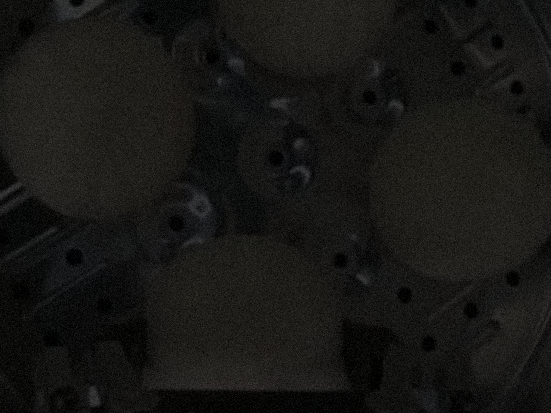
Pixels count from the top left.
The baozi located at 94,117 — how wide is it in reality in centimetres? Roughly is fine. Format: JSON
{"estimate_cm": 7}
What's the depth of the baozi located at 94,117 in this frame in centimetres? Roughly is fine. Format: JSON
{"estimate_cm": 20}
